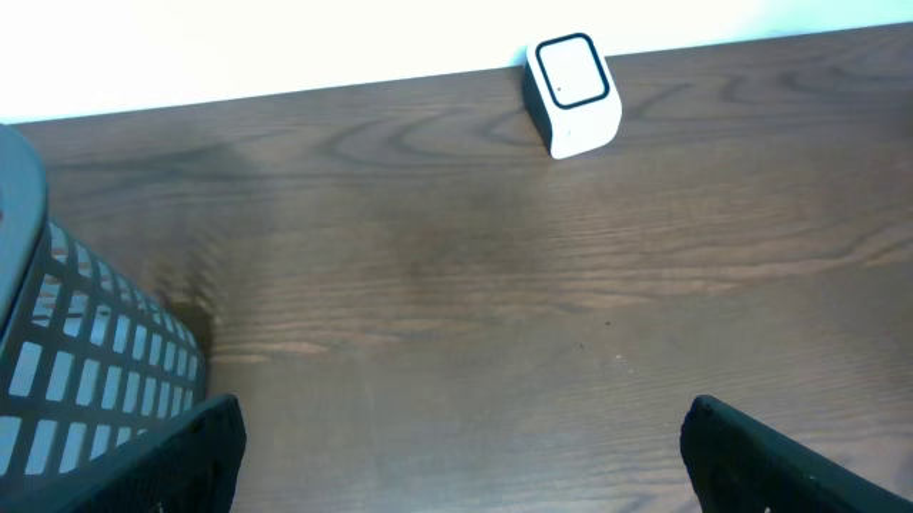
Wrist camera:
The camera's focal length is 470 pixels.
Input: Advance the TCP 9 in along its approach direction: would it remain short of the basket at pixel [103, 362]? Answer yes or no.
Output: No
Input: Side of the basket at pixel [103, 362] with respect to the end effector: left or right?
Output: Left
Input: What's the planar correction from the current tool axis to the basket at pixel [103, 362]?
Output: 8.8 in left and 4.5 in down
